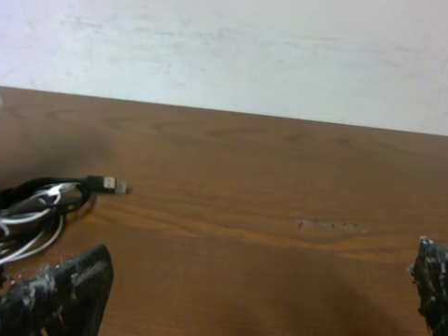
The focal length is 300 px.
For the small plug at (108,183), what's the left/right correction for the gripper?
(A) 18.2 centimeters left
(B) 18.2 centimeters right
(A) 18.2 centimeters left
How far does the arm still need to advance before the fingertips are even with the small plug at (108,183)?
(A) 25.3 centimeters
(B) 3.5 centimeters
(C) 6.7 centimeters
(D) 13.1 centimeters
(A) 25.3 centimeters
